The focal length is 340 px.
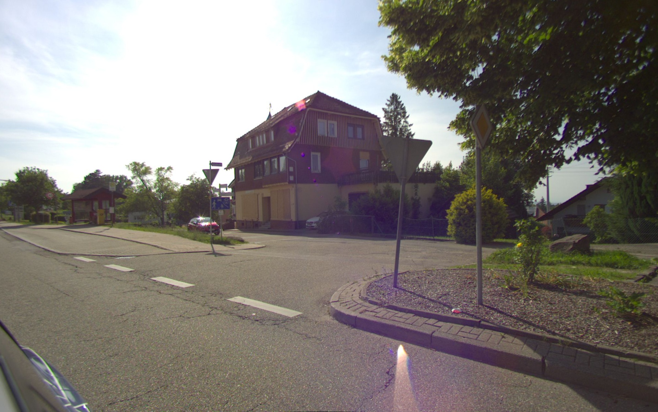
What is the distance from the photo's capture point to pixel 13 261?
1163 centimetres

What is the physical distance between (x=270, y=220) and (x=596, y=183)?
36.2m

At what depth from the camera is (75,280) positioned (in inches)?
311

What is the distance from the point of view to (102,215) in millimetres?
28516

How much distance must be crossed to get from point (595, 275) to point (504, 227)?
24.2 ft

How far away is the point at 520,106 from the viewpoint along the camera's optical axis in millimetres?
3992

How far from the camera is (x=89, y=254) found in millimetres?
13168

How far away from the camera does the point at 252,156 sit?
36056 mm

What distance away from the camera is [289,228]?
30.1 metres

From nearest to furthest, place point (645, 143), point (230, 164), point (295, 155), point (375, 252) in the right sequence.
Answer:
1. point (645, 143)
2. point (375, 252)
3. point (295, 155)
4. point (230, 164)

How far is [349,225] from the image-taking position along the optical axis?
968 inches

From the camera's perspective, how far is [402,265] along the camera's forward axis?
9.61 metres

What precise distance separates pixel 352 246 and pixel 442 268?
7.31 meters

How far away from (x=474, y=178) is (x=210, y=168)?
1194 inches

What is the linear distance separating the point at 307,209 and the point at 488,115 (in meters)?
26.4

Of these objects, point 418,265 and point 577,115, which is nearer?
point 577,115

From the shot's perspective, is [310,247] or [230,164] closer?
[310,247]

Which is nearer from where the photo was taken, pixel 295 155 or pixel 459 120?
pixel 459 120

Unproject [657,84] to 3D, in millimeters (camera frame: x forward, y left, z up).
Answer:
(4146, -4046, 1416)

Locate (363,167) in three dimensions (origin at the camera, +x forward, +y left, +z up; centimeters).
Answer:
(3458, -401, 367)

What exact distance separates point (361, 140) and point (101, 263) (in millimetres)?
27074

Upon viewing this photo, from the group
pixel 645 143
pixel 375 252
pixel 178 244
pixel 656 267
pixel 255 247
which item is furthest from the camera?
pixel 255 247

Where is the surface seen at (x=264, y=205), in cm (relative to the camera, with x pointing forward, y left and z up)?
(3524, 609, -11)
